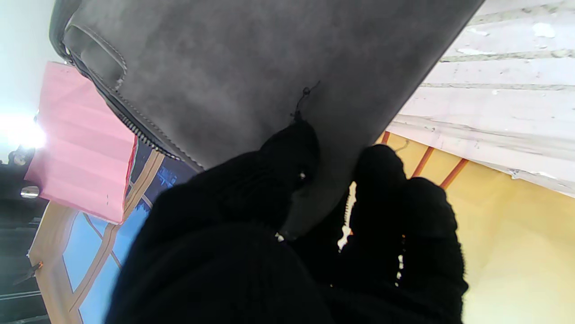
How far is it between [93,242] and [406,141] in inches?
40.87

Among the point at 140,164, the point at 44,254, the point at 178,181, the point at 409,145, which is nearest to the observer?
the point at 409,145

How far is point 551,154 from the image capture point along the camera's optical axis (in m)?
0.306

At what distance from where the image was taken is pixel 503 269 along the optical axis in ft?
1.268

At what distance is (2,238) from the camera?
2500mm

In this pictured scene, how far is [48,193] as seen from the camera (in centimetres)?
30.1

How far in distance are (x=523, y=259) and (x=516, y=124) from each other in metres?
0.243

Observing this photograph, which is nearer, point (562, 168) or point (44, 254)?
point (562, 168)

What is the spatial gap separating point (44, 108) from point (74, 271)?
0.877 metres

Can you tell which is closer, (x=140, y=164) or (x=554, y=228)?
(x=554, y=228)

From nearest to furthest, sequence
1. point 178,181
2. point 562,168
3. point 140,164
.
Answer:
point 562,168 → point 178,181 → point 140,164

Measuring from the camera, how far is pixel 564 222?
384 millimetres

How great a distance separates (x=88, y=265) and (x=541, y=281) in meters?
1.169

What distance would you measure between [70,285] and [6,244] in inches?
107.91

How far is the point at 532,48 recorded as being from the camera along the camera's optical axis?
184 mm

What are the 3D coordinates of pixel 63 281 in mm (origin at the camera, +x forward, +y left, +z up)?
(870, 803, -420)

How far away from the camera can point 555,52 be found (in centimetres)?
17.6

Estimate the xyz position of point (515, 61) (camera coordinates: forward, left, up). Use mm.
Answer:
(203, -194, 87)

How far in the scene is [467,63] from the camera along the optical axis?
23.4 centimetres

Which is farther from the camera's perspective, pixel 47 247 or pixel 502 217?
pixel 47 247

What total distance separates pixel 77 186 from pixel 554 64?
1.603ft

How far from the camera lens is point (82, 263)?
2.764 ft

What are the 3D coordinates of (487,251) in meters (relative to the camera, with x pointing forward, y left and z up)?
(0.404, -0.336, -0.145)
